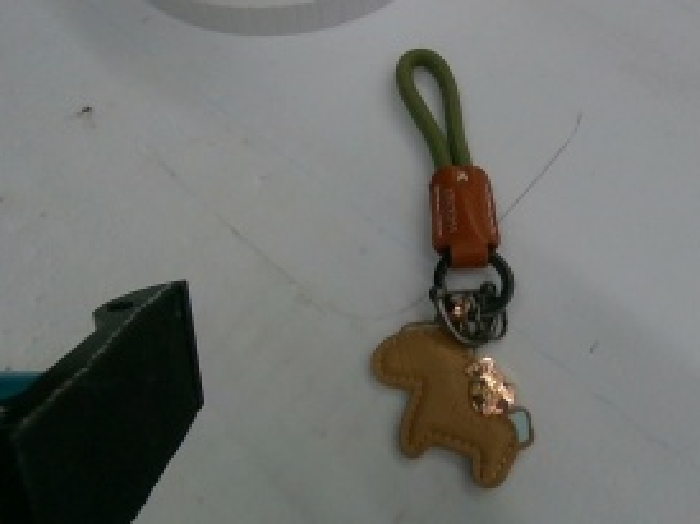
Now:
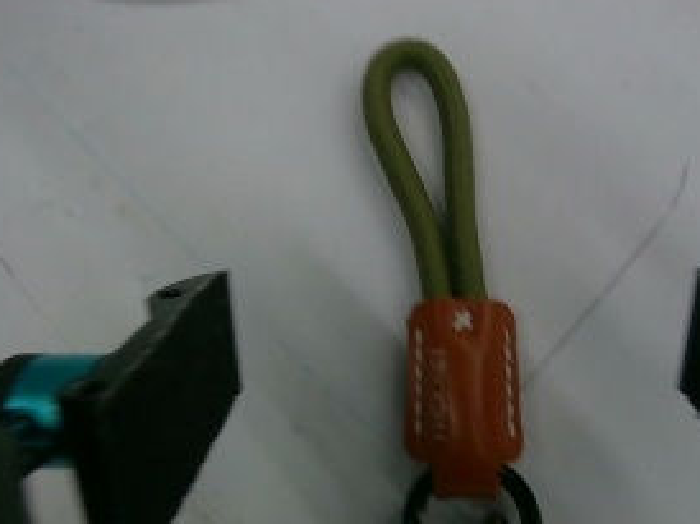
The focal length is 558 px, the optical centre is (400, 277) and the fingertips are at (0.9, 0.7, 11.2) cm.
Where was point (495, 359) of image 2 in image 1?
[481, 194]
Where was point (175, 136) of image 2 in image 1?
[279, 102]
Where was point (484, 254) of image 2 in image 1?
[470, 157]
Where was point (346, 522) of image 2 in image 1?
[397, 298]
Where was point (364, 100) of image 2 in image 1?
[396, 79]
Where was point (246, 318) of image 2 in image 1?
[329, 194]
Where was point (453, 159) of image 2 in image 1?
[449, 107]
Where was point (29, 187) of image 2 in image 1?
[185, 131]
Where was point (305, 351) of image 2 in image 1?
[366, 210]
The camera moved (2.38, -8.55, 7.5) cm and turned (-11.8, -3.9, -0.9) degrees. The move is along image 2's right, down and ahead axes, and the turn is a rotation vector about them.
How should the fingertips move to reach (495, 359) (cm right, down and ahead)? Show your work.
Same point in image 1: (481, 194)
Lens distortion: small
Corrected for the turn = (481, 194) rotated by (11.8, 3.9, 0.9) degrees = (528, 71)
Disparity in y = 71 - 359 = -288 px
Pixels from centre = 71 - 277 = -206 px
Depth = (focal length * move down - pixels from centre * move ahead) / disparity = (558 * (-8.55) - (-206) * 7.5) / (-288) = (-4770.9 - (-1545)) / (-288) = -3225.9 / (-288) = 11.2 cm
Right of the camera = (x - centre x) * depth / focal length = (495 - 400) * 11.2 / 558 = 1.9 cm
Down from the camera = (y - centre y) * depth / focal length = (359 - 277) * 11.2 / 558 = 1.6 cm
From the fingertips = (right, down, depth) - fingertips = (1.9, 1.6, 11.2) - (0.9, 0.7, 11.2) = (1.0, 0.9, 0.0) cm
If I closed now, would that point be between the fingertips? yes
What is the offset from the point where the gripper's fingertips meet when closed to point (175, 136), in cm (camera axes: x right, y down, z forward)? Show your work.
Same point in image 1: (279, 102)
Lens distortion: small
Corrected for the turn = (279, 102) rotated by (11.8, 3.9, 0.9) degrees = (313, -34)
Disparity in y = -34 - 136 = -170 px
Pixels from centre = -34 - 277 = -311 px
Depth = (focal length * move down - pixels from centre * move ahead) / disparity = (558 * (-8.55) - (-311) * 7.5) / (-170) = (-4770.9 - (-2332.5)) / (-170) = -2438.4 / (-170) = 14.3 cm
Right of the camera = (x - centre x) * depth / focal length = (175 - 400) * 14.3 / 558 = -5.8 cm
Down from the camera = (y - centre y) * depth / focal length = (136 - 277) * 14.3 / 558 = -3.6 cm
From the fingertips = (right, down, depth) - fingertips = (-5.8, -3.6, 14.3) - (0.9, 0.7, 11.2) = (-6.7, -4.3, 3.1) cm
If I closed now, would that point be between the fingertips? no
